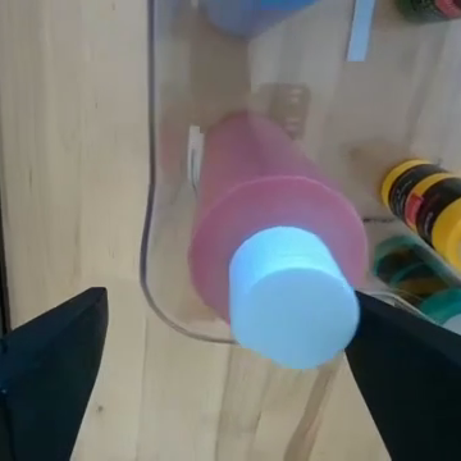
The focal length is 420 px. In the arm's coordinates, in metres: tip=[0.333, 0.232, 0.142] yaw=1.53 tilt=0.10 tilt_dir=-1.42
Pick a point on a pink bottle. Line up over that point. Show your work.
Pink bottle: at (277, 251)
Where the gripper would land: (221, 300)
Offset right in the image ≈ 0.011 m
Offset up in the image ≈ 0.021 m
Image right, in the arm's axes = (cos(yaw), sin(yaw)) = (cos(1.53), sin(1.53)) = (0.041, 0.999)
Image up, in the arm's axes = (-sin(yaw), cos(yaw)) = (-0.999, 0.041)
Move = offset right × image right + offset up × image up = 0.011 × (0.041, 0.999) + 0.021 × (-0.999, 0.041) = (-0.021, 0.012) m
Goal = tip + move = (0.333, 0.232) + (-0.021, 0.012) = (0.312, 0.244) m
Length of the move = √((-0.021)² + 0.012²) = 0.024 m
Already lined up (within 0.02 m)? 0.024 ≥ 0.02, so no
